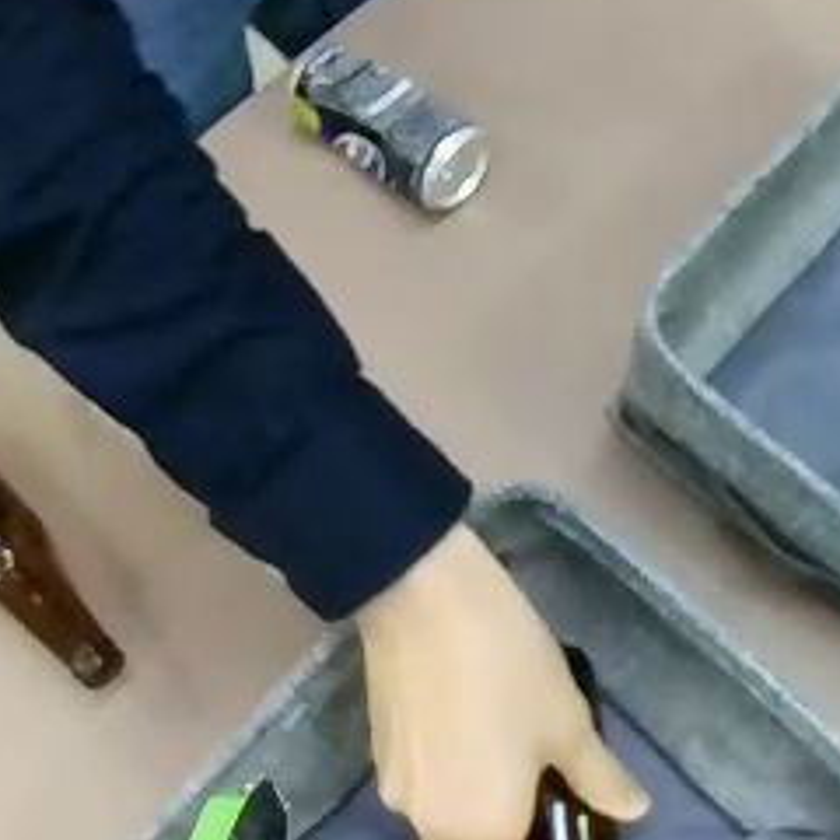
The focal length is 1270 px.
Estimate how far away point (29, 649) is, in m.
0.63
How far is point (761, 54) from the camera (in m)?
0.73
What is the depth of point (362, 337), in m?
0.68
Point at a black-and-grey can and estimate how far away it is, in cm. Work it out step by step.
Location: (372, 113)
Endpoints: (361, 166), (415, 88)
Apparent size = √((415 − 361)² + (166 − 88)²) = 95 px
True size ≈ 5.3 cm
Depth = focal length × true size / apparent size = 1270 × 5.3 / 95 = 70.9 cm
